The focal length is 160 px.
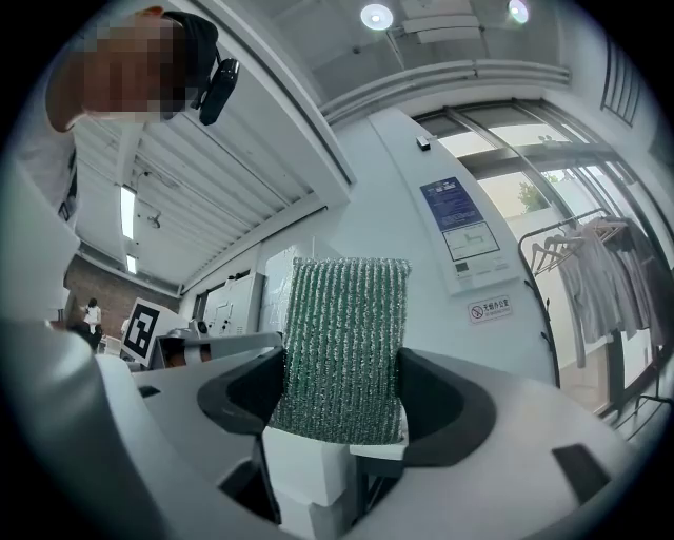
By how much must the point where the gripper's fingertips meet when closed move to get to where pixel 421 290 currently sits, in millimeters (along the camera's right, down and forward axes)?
(480, 66, 735)

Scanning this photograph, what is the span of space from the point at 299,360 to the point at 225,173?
193.8cm

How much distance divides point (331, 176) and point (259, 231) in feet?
3.87

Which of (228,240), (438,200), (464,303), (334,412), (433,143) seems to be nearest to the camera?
(334,412)

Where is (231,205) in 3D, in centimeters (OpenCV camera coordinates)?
(-127.8, -76.8, 160.6)

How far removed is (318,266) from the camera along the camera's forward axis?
3.94 inches

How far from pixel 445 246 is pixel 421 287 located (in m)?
0.28

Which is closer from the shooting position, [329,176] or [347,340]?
[347,340]

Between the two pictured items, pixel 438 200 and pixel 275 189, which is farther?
pixel 275 189

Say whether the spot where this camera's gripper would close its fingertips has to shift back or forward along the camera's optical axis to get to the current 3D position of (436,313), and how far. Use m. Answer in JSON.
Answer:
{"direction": "forward", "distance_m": 0.650}

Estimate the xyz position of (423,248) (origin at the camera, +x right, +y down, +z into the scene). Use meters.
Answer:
(0.533, -0.133, 0.922)

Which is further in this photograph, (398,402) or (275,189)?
(275,189)

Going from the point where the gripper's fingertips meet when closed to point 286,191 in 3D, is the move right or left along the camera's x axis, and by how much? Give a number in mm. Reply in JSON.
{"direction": "left", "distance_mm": 545}

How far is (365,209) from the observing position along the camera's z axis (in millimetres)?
1278

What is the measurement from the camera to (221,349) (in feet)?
0.36

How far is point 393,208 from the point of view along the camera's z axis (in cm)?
115.0

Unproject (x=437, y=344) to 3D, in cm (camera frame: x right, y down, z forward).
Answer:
(50.7, 38.3, 69.6)

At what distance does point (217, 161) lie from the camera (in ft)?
3.77

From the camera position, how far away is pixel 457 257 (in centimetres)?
76.2

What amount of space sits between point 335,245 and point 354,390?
123.6 cm

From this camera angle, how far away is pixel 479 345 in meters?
0.58

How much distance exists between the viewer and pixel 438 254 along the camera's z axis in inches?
32.60

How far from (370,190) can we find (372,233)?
49.4 cm

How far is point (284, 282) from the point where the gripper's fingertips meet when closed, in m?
0.74

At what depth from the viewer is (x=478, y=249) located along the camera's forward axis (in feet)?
2.33

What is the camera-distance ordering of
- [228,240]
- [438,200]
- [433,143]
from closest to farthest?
[438,200] → [433,143] → [228,240]

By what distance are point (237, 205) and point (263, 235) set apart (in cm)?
49.6
